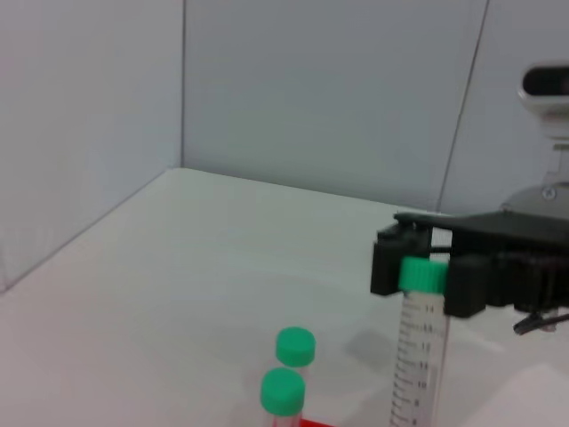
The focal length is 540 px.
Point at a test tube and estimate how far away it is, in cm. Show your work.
Location: (283, 384)
Opposite edges: (260, 397), (304, 397)
Size in pixels = 304 − 260 = 44 px
Real size ≈ 2.0 cm
Depth = focal length × real size / size in pixels = 540 × 2.0 / 44 = 24.5 cm
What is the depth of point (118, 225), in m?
0.618
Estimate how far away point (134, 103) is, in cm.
64.3
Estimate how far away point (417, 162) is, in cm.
75.2
